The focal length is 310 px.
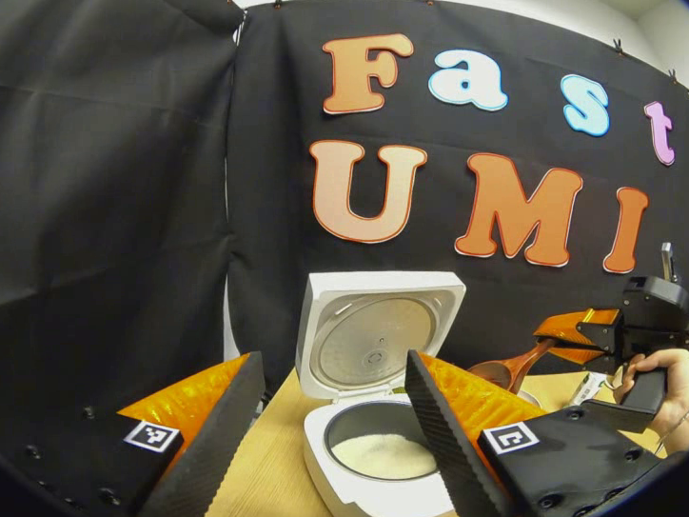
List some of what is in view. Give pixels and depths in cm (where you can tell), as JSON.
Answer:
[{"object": "wooden spoon", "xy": [497, 372], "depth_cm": 26.4}, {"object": "wooden table", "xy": [268, 507]}, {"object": "white rice cooker", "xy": [382, 498]}]

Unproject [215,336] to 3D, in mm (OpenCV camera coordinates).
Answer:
(-401, 286, 869)

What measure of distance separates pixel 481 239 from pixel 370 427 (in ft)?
1.916

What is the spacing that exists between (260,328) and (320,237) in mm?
409

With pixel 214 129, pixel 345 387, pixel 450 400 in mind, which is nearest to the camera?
pixel 450 400

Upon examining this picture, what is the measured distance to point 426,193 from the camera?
76.3 cm

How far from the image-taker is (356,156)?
0.782m

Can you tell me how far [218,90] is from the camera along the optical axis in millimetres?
739

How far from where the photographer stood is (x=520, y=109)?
653mm

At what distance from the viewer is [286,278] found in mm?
933

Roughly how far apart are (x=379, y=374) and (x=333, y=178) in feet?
1.969

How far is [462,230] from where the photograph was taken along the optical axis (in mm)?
759

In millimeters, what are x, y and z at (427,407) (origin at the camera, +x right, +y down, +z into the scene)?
(35, 73, 112)

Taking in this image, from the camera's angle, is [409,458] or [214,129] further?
[214,129]

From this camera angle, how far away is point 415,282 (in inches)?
13.66

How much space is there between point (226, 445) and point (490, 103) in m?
0.929

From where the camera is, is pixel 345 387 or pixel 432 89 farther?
pixel 432 89

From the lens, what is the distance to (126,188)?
50.6 cm
